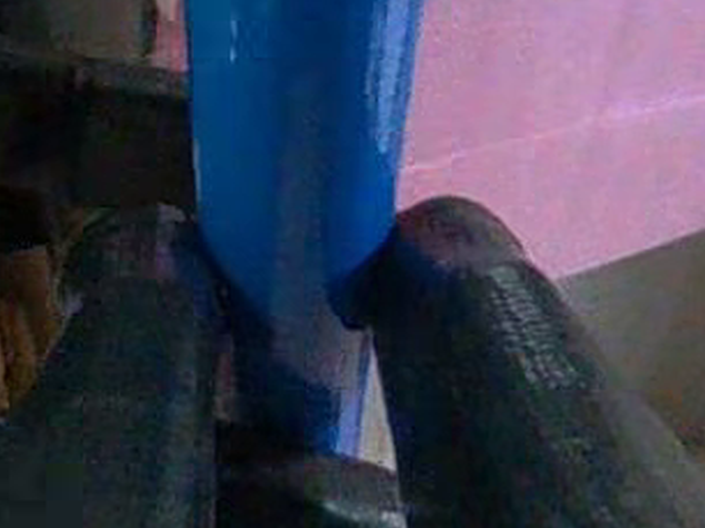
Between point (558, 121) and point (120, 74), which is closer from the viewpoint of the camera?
point (120, 74)

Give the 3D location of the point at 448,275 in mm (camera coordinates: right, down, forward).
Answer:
(8, 1, 86)

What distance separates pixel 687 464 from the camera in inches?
2.66

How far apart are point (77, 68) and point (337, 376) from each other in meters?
0.09

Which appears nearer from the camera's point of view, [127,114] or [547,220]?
[127,114]

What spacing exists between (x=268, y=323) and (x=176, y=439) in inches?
1.28

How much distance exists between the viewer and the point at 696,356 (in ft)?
3.09

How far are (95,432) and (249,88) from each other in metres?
0.03

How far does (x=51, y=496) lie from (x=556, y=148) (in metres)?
0.60

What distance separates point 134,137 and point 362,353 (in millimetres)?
79

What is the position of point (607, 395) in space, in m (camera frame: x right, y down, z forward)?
(0.018, 0.009, 0.070)

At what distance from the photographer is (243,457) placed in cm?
10.5

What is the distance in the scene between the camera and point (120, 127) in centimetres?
16.5

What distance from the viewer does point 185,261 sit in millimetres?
89

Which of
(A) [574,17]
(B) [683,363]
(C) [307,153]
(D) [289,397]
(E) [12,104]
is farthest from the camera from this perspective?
(B) [683,363]

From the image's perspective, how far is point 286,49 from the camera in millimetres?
75

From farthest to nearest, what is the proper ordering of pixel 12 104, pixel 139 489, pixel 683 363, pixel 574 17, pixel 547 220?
pixel 683 363, pixel 547 220, pixel 574 17, pixel 12 104, pixel 139 489

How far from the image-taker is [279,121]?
0.260 ft

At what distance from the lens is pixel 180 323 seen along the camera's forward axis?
3.12 inches

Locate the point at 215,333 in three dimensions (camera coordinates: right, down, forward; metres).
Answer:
(-0.013, 0.006, 0.088)

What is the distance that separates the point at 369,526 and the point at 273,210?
0.04m

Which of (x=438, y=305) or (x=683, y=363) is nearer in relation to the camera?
(x=438, y=305)

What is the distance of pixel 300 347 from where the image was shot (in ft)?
0.33
